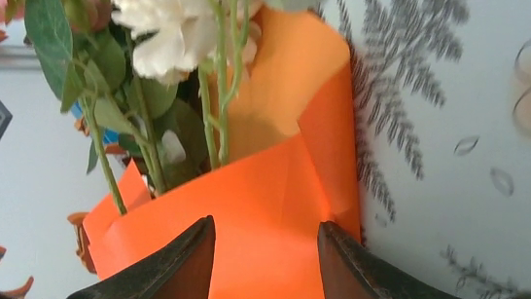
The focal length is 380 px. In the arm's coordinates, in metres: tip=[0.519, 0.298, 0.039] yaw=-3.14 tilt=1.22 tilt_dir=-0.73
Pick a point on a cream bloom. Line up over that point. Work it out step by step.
Cream bloom: pixel (166, 16)
Where the gripper would land: (296, 224)
Gap right in the picture ≈ -0.053 m
Gap up in the picture ≈ 0.086 m
Picture right, in the arm's axes = (cos(yaw), sin(yaw)) = (cos(-3.14), sin(-3.14)) = (-1.000, -0.002)
Picture up, in the arm's axes = (-sin(yaw), cos(yaw)) = (0.002, -1.000)
Move = gap right × picture right + gap up × picture up = -0.053 × (-1.000, -0.002) + 0.086 × (0.002, -1.000) = (0.053, -0.086) m
Target = tip + move = (0.519, 0.298) + (0.053, -0.086) = (0.572, 0.212) m
Distance to move = √(0.053² + (-0.086)²) = 0.101 m
Lined up already (within 0.02 m)? 0.101 ≥ 0.02, so no
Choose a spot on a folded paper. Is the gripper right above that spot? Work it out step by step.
Folded paper: pixel (268, 270)
Where the gripper would land: (296, 224)
Gap right in the picture ≈ -0.013 m
Gap up in the picture ≈ -0.024 m
Picture right, in the arm's axes = (cos(yaw), sin(yaw)) = (cos(-3.14), sin(-3.14)) = (-1.000, -0.002)
Picture up, in the arm's axes = (-sin(yaw), cos(yaw)) = (0.002, -1.000)
Move = gap right × picture right + gap up × picture up = -0.013 × (-1.000, -0.002) + (-0.024) × (0.002, -1.000) = (0.013, 0.024) m
Target = tip + move = (0.519, 0.298) + (0.013, 0.024) = (0.532, 0.322) m
Distance to move = √(0.013² + 0.024²) = 0.027 m
Lined up (within 0.02 m)? 0.027 ≥ 0.02, so no
